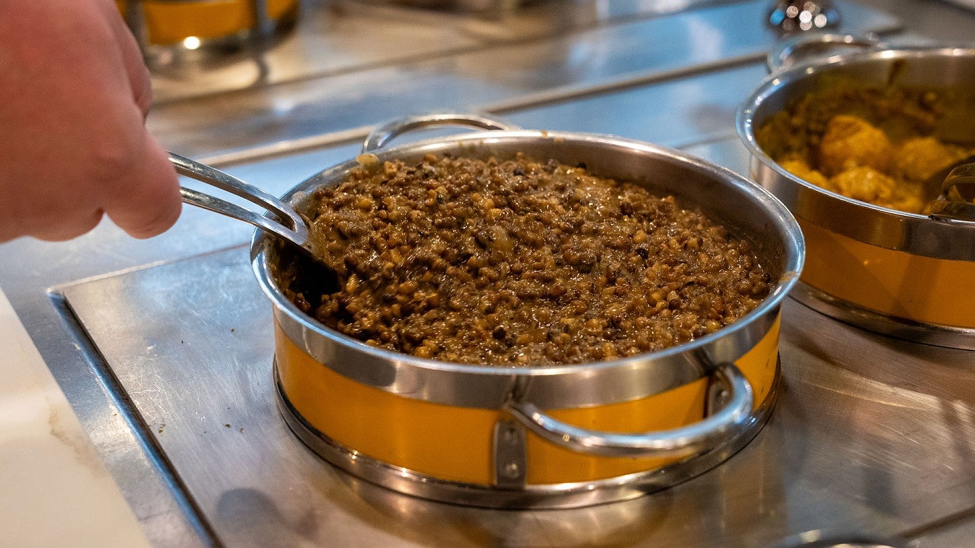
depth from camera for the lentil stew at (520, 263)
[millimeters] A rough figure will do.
714
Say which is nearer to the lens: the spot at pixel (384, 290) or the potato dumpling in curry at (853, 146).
spot at pixel (384, 290)
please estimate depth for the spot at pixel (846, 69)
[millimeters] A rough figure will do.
912
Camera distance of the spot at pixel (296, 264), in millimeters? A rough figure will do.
713
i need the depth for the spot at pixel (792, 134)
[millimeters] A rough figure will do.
899
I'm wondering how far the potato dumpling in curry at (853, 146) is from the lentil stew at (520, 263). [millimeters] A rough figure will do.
288
